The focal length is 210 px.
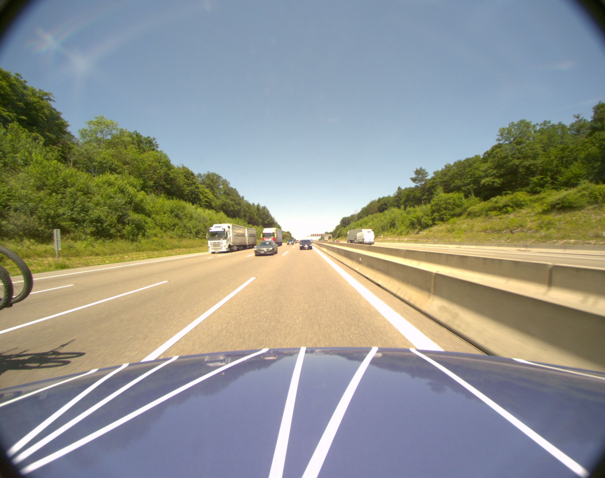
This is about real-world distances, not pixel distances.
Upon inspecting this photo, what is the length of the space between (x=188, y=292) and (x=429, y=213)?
218 ft

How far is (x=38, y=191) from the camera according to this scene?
19884 mm

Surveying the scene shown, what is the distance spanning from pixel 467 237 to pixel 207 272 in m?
46.1

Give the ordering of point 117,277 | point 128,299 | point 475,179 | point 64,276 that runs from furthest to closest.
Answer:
1. point 475,179
2. point 64,276
3. point 117,277
4. point 128,299

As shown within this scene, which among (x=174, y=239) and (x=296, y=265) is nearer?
(x=296, y=265)

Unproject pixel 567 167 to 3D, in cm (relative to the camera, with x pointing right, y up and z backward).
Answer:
(5304, 1476, -4277)

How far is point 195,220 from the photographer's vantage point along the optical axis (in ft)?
143

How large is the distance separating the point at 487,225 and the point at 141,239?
184 ft

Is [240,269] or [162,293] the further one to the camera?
[240,269]

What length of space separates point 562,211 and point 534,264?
29.1 meters

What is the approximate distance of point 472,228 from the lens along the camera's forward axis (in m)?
42.2

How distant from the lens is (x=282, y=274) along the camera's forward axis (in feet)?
32.7

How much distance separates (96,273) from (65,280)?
85.9 inches

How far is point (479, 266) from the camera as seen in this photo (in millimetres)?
5847

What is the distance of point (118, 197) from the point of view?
2714 cm

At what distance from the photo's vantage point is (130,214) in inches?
1131

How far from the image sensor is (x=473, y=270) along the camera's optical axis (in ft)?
19.9

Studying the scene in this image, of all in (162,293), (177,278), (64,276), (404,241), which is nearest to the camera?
(162,293)

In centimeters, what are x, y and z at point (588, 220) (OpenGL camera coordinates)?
(3363, 248, -2511)

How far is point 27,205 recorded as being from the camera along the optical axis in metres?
17.5

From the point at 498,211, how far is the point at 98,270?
57.6m

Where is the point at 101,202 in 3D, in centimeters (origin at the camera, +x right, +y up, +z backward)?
(-2401, 456, -2524)
